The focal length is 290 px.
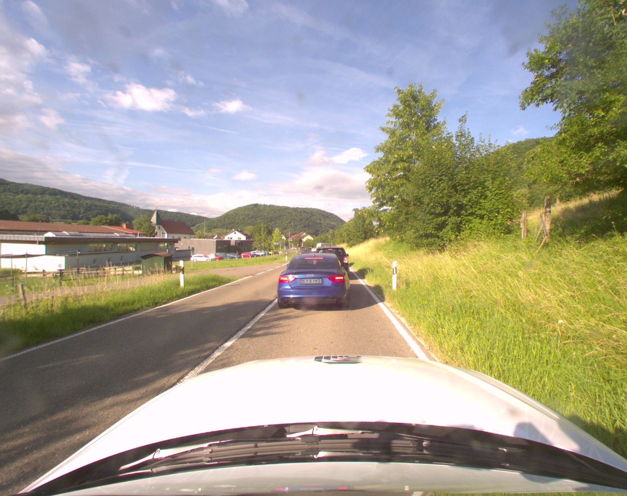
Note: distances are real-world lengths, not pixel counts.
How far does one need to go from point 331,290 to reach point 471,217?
48.6 feet

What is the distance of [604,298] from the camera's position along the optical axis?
14.7ft

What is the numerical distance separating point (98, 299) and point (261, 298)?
12.9 feet

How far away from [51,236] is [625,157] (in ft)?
224

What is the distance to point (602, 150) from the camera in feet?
16.8

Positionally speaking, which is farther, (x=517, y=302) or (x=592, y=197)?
(x=592, y=197)

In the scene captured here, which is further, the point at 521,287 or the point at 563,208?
the point at 563,208

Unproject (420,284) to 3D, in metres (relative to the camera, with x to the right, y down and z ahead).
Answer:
(3.29, 1.09, 8.58)

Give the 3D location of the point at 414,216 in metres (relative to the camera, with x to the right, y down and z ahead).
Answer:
(7.32, -2.27, 20.30)

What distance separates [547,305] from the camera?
4168mm

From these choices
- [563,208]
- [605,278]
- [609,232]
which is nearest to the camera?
[605,278]

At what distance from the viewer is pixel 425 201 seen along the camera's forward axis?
633 inches

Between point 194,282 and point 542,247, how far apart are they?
12.1 m

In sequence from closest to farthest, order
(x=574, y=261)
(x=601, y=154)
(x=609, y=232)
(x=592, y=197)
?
1. (x=601, y=154)
2. (x=574, y=261)
3. (x=609, y=232)
4. (x=592, y=197)

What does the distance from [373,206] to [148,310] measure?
22481mm

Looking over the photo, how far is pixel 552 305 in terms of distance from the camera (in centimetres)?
421

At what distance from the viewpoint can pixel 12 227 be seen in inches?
2326

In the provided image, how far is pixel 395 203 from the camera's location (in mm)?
22615

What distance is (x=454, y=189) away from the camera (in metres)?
15.6

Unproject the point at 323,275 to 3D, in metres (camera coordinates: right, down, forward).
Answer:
(0.25, 0.63, 6.69)

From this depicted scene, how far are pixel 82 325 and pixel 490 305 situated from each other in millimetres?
8151

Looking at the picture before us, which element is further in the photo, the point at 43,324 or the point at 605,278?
the point at 43,324

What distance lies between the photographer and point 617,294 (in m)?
4.44
